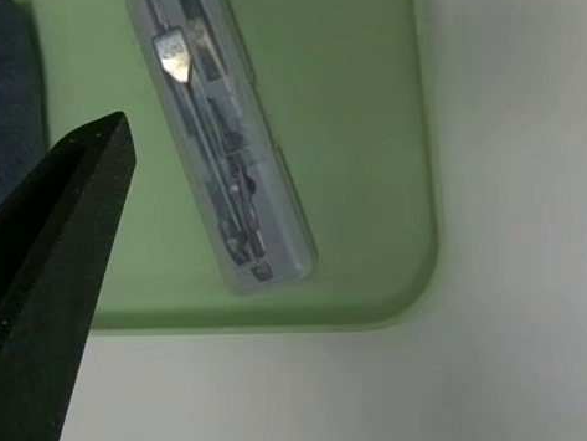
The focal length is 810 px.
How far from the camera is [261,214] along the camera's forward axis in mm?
306

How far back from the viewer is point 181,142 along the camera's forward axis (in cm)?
31.5

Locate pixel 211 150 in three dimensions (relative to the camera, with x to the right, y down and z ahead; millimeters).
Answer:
(-30, -27, 311)

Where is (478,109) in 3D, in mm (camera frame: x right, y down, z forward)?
(67, -40, 283)

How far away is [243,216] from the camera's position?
0.309 metres

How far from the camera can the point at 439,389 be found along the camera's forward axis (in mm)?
306

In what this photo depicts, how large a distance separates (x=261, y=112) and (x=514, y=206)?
10.1 centimetres

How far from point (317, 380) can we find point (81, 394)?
0.369 feet

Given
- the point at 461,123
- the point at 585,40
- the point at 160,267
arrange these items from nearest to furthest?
the point at 585,40 < the point at 461,123 < the point at 160,267

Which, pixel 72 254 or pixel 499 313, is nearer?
pixel 72 254

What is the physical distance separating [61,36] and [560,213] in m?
0.214

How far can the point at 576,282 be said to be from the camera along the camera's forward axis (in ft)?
0.918

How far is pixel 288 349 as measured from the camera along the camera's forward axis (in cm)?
32.7

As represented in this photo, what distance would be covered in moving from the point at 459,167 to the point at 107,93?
14.8 cm

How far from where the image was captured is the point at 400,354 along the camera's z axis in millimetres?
310

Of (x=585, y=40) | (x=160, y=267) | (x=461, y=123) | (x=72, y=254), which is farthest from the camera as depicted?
(x=160, y=267)

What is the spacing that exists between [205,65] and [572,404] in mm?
184

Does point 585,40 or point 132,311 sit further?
point 132,311

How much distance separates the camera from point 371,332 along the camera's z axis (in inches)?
12.28

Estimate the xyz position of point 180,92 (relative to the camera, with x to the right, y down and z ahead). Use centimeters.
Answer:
(-4.2, -4.9, 31.1)

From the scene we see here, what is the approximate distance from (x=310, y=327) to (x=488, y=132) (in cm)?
10.1

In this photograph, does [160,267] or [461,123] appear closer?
[461,123]

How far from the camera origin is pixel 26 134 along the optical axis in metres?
0.331
